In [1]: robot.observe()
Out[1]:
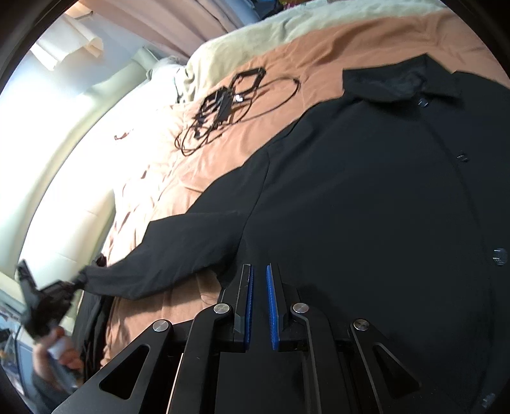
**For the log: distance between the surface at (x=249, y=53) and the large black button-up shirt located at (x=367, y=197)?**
75.2 centimeters

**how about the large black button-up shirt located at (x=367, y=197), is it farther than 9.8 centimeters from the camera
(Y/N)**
Y

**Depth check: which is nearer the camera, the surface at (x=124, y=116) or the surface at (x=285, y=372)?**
the surface at (x=285, y=372)

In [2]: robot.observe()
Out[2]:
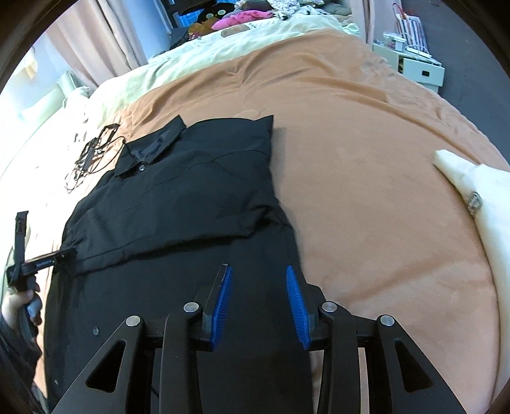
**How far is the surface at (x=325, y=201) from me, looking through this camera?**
19.3 centimeters

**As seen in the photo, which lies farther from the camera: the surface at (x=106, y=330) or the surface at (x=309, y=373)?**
the surface at (x=106, y=330)

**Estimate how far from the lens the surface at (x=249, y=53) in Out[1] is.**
60.0 centimeters

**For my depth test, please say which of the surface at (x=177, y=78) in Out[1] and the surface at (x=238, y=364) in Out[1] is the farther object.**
the surface at (x=177, y=78) in Out[1]

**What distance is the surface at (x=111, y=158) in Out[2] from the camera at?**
48.8 centimeters

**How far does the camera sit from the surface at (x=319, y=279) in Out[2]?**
14.6 centimeters

